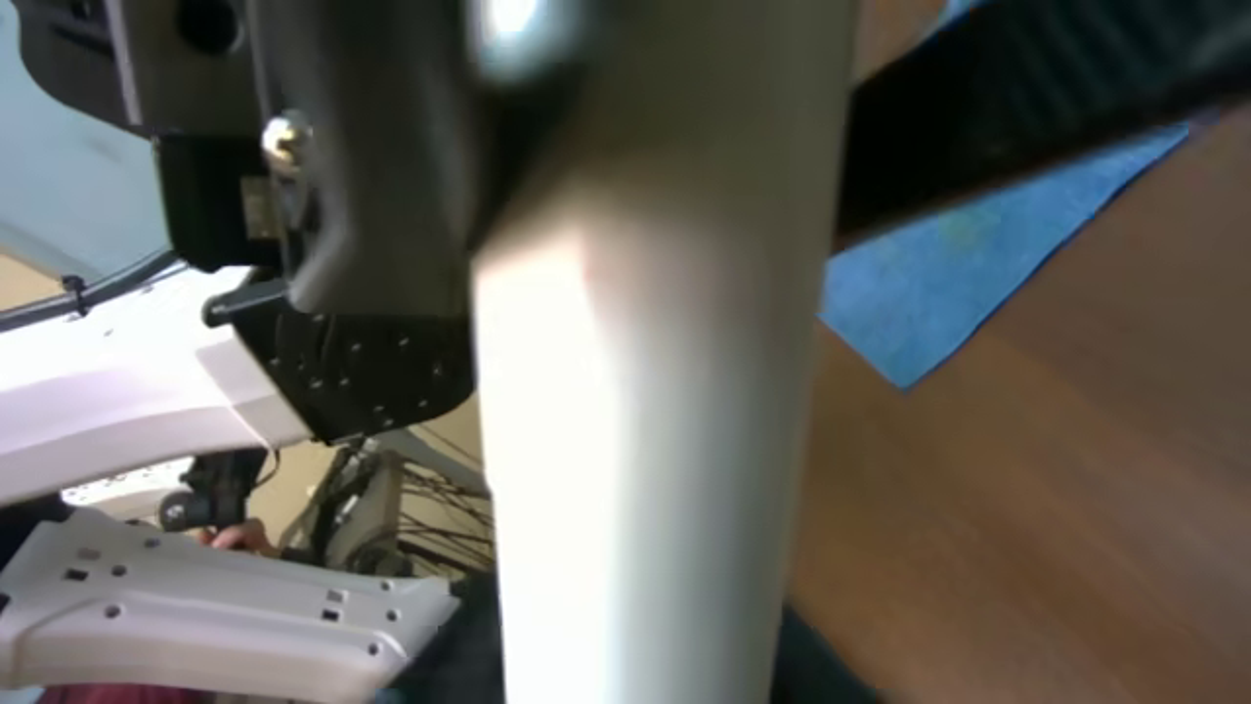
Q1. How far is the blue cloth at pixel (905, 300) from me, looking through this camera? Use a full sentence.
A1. The camera sees the blue cloth at pixel (905, 300) at a depth of 45.8 cm.

